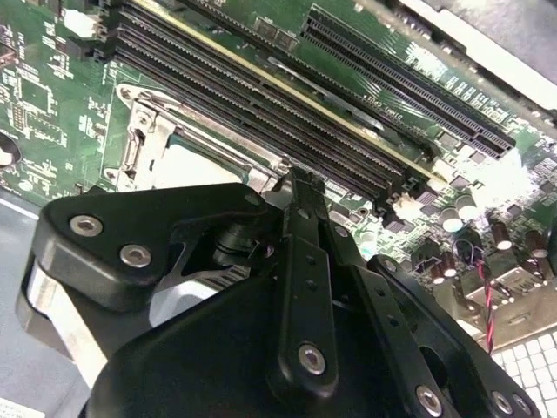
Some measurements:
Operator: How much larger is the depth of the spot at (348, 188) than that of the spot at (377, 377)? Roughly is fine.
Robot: 9cm
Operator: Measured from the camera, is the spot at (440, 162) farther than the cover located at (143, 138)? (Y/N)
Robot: N
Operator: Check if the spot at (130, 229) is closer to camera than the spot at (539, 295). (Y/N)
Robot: Y
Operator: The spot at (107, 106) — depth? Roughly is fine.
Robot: 17cm
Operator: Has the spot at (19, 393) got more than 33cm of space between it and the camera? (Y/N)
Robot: N
